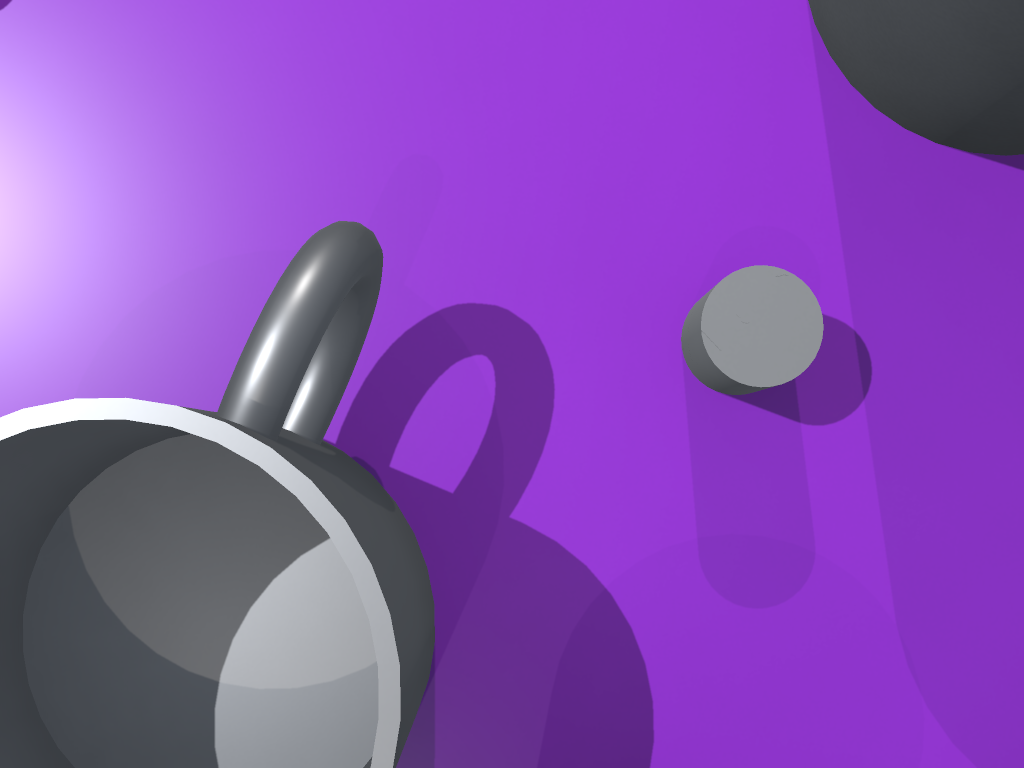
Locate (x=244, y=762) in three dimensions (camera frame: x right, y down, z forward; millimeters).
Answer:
(-51, 72, 255)

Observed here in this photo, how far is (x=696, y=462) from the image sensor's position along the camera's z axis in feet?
0.859

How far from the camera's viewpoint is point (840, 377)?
0.263 m

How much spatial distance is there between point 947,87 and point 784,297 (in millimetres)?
48

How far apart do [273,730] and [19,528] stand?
61 millimetres

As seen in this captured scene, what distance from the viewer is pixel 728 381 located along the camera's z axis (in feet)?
0.787

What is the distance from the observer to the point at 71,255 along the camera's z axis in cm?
26.5

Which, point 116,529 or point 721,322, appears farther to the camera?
point 116,529

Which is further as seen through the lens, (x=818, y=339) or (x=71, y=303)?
(x=71, y=303)

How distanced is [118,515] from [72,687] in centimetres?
3.4

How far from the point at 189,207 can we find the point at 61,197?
2.6 cm

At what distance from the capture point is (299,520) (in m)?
0.257

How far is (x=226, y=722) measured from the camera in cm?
25.5

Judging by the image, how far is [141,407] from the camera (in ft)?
0.605

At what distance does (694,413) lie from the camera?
0.263 meters

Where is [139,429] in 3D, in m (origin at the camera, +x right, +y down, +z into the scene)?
(-0.062, 0.008, 0.222)

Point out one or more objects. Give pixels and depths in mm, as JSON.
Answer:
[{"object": "mug", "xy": [215, 561], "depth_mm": 257}]
